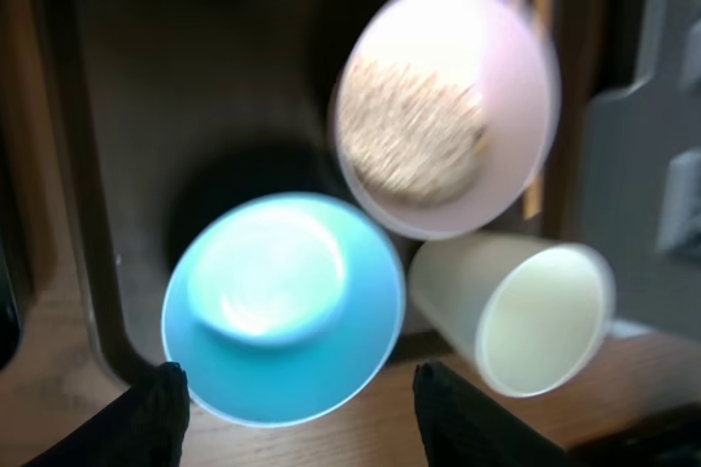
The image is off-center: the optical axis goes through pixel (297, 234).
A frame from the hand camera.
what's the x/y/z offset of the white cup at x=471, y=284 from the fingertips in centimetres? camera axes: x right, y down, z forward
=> 8.7, -0.9, 11.4
